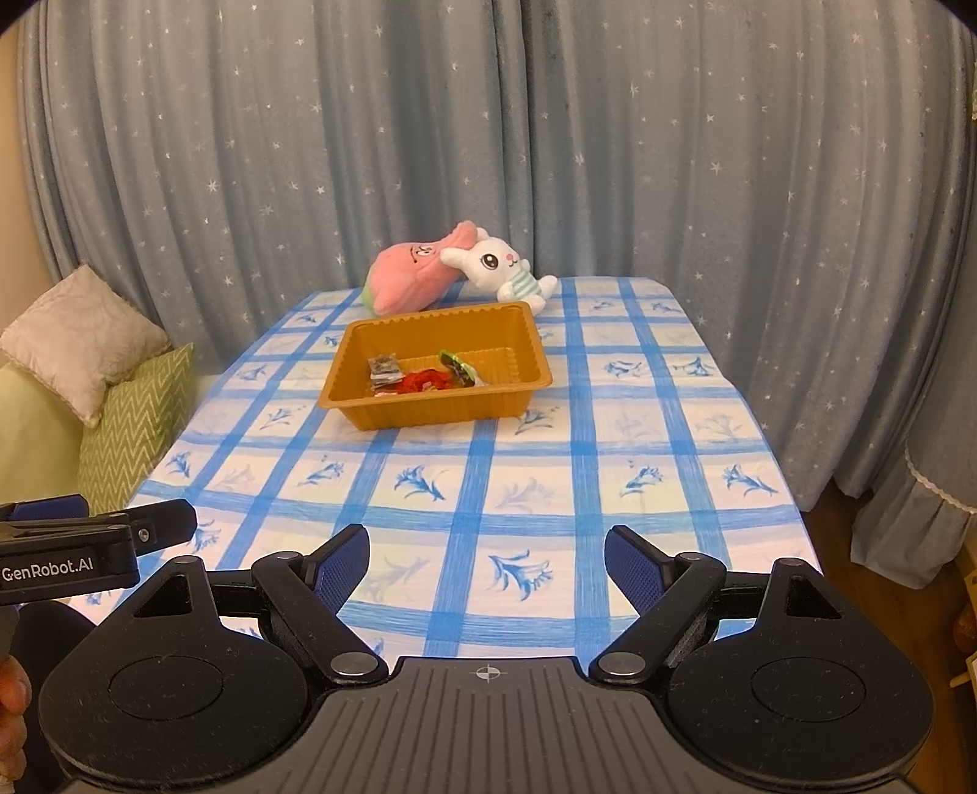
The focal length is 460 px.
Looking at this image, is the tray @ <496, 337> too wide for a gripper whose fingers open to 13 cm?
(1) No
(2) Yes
2
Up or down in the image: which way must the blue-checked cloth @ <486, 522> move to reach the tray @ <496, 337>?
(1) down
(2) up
2
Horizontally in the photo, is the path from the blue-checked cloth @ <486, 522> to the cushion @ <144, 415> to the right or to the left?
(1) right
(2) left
2
